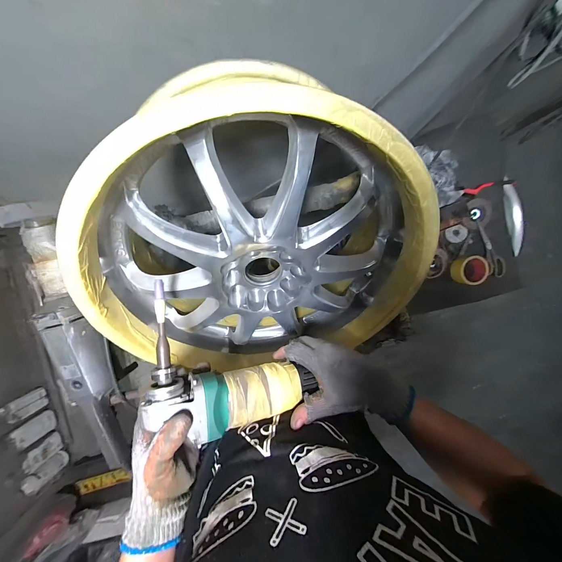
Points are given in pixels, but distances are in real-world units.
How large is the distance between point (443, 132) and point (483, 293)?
51.7cm

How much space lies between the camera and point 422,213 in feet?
1.030

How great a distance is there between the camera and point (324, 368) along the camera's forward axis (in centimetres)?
34.5

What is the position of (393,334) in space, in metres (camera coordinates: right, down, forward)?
(0.224, 0.108, 0.528)

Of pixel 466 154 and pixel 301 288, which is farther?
pixel 466 154

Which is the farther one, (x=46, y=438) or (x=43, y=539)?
(x=46, y=438)

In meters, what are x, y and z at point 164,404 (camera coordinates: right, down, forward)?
(-0.125, 0.133, 0.284)

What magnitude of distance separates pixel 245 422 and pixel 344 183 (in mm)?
435

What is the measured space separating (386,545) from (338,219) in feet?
1.021

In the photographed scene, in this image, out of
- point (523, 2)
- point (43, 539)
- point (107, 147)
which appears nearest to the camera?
point (107, 147)

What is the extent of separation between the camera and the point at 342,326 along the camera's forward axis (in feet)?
1.655

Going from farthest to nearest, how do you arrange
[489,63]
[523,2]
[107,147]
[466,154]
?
[466,154] > [489,63] > [523,2] > [107,147]

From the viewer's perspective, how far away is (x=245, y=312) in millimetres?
417

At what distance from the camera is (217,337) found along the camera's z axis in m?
0.531

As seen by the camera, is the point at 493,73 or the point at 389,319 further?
the point at 493,73

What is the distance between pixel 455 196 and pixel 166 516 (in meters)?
0.888

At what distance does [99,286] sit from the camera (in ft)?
1.115

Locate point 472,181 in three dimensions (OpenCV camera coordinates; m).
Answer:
(0.565, -0.292, 0.780)

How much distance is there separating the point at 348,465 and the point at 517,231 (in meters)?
0.865

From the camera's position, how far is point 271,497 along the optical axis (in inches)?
9.39

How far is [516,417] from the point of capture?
1.180m

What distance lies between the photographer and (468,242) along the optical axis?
0.776 metres

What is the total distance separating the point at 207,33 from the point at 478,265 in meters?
0.812
